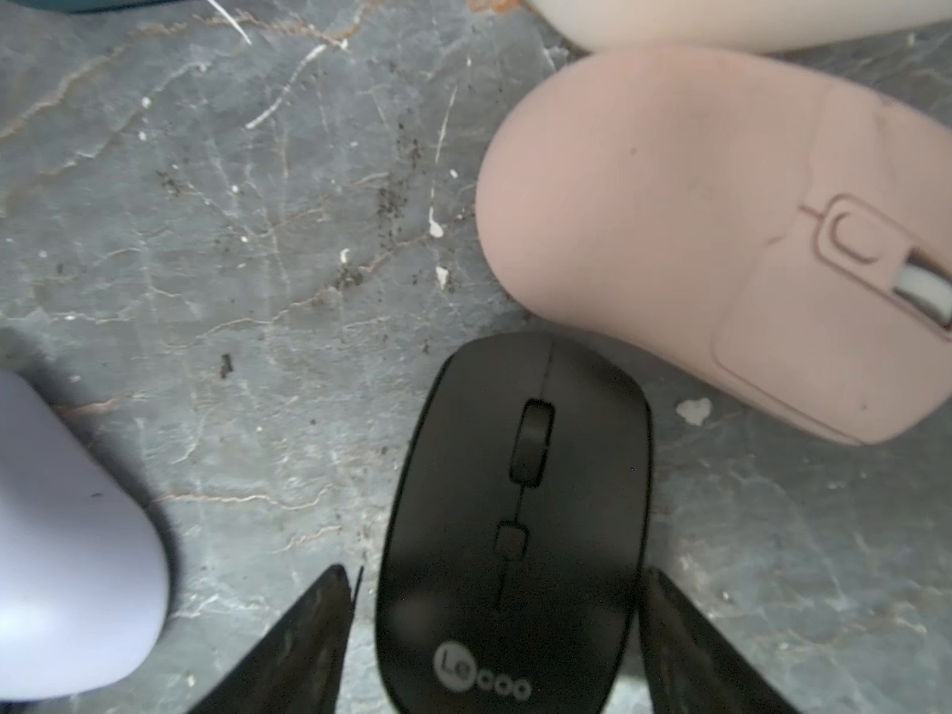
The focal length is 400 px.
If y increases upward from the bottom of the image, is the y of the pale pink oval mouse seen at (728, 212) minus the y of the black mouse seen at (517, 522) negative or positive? positive
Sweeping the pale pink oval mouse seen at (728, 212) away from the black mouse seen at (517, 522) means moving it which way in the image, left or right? right
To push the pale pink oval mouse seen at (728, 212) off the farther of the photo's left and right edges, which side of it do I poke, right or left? right
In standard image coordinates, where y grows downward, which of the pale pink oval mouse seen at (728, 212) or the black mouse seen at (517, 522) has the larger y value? the black mouse
